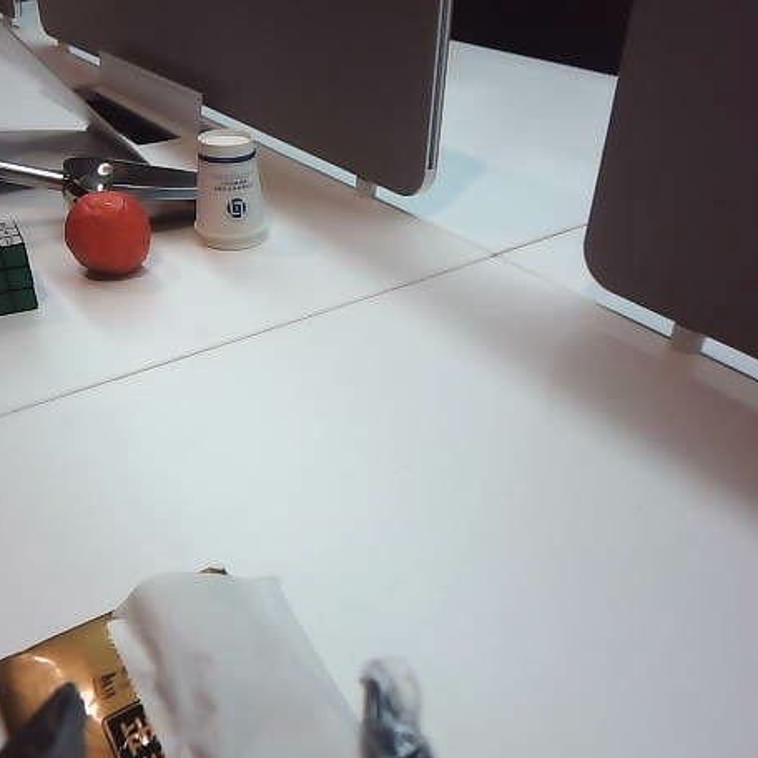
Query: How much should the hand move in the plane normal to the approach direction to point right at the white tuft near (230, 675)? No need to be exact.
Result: Left 2cm; down 14cm.
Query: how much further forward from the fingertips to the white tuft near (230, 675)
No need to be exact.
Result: Approx. 11cm.
